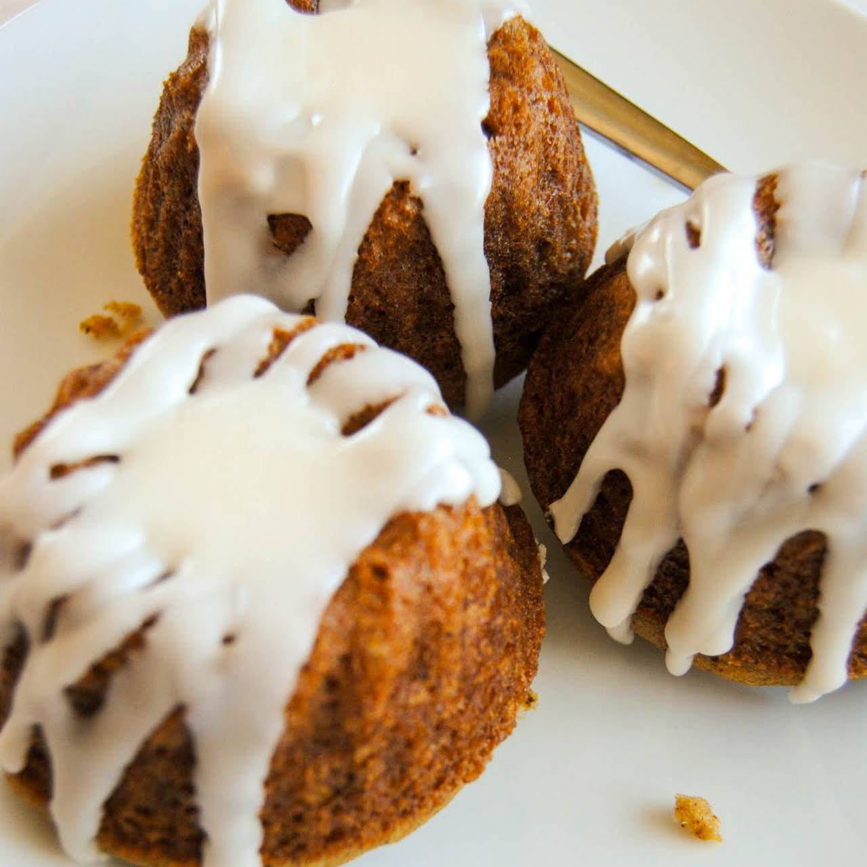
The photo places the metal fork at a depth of 0.264 meters.
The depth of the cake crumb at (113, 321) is 0.238 meters.
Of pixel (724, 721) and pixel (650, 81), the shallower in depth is pixel (724, 721).
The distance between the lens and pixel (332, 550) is 0.181 meters.
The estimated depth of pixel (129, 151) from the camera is 0.252 meters.
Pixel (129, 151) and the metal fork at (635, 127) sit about 0.075 meters from each other.
